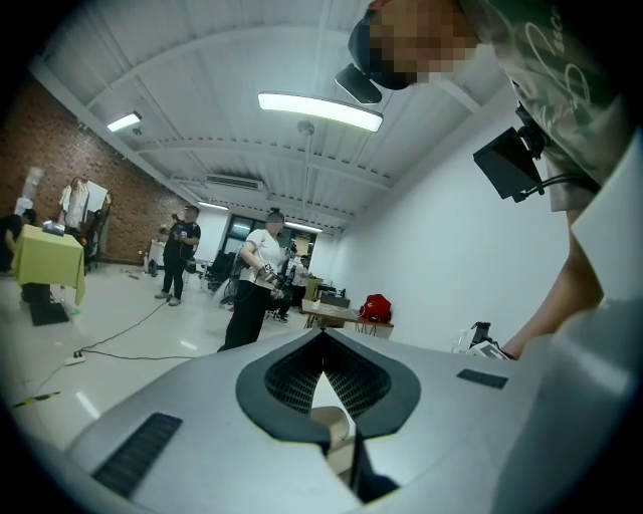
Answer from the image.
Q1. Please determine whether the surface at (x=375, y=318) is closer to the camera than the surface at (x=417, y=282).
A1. No

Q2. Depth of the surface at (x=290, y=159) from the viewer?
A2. 2.17m or so.

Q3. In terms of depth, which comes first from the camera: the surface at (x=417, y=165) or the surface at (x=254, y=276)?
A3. Closer: the surface at (x=254, y=276)

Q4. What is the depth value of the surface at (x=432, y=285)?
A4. The depth is 1.14m.

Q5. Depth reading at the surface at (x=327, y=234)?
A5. I'd say 4.85m.

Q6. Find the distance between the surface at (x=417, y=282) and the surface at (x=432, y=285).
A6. Approximately 0.20m.

